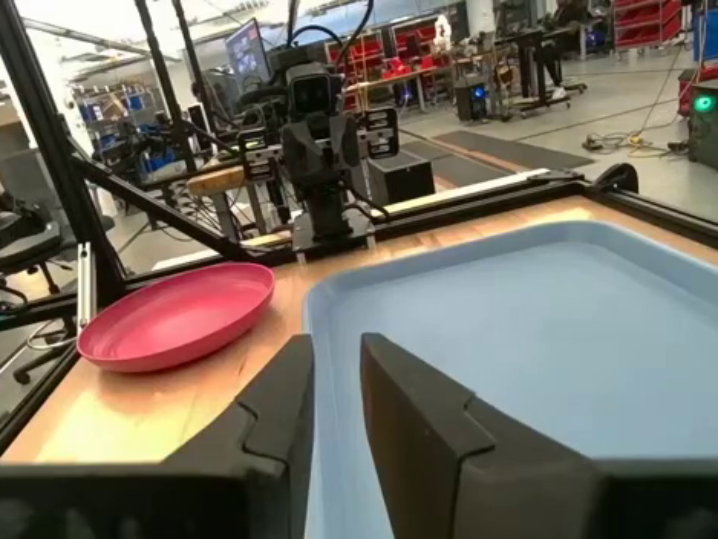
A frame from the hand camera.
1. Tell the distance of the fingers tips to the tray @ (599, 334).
37cm.
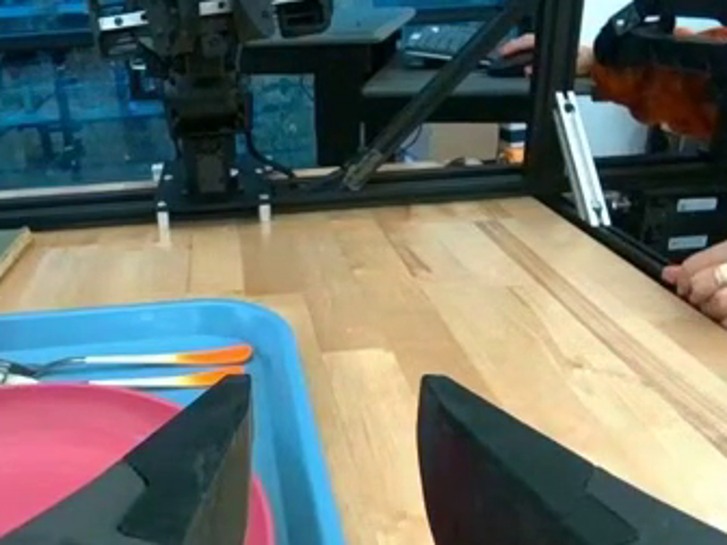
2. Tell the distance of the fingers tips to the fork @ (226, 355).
36cm.
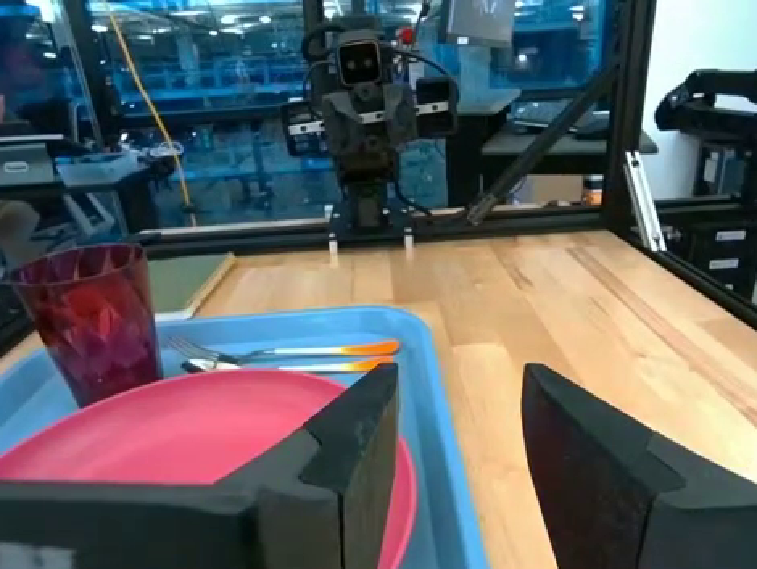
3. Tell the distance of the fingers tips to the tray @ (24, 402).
44cm.
